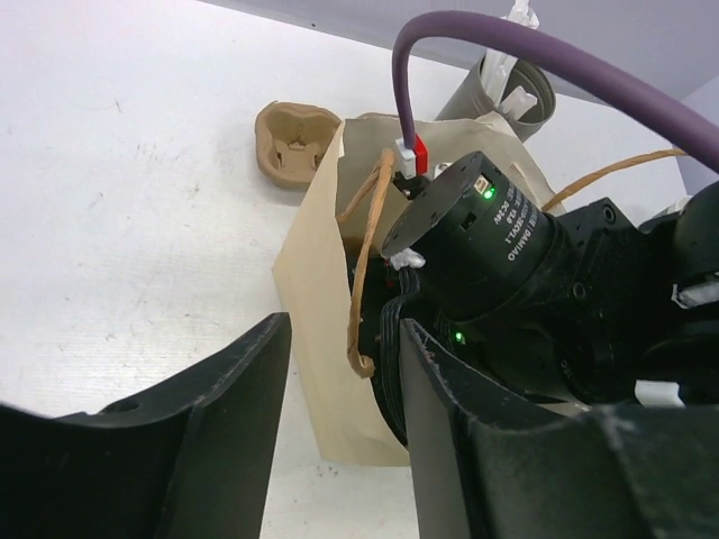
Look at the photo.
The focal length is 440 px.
the spot at pixel (x=642, y=116) z distance from camera:
0.10 m
3D distance between the spot at pixel (x=688, y=313) and the spot at pixel (x=208, y=377):
0.14 m
the spot at pixel (x=208, y=377) distance from lens:
0.09 m
farthest of the spot at pixel (x=185, y=34) and the spot at pixel (x=246, y=336):
the spot at pixel (x=185, y=34)
distance from camera to the spot at pixel (x=637, y=130):
0.79 m
the spot at pixel (x=688, y=313) z distance from camera:
0.13 m
the spot at pixel (x=30, y=383) range from camera:
0.39 m
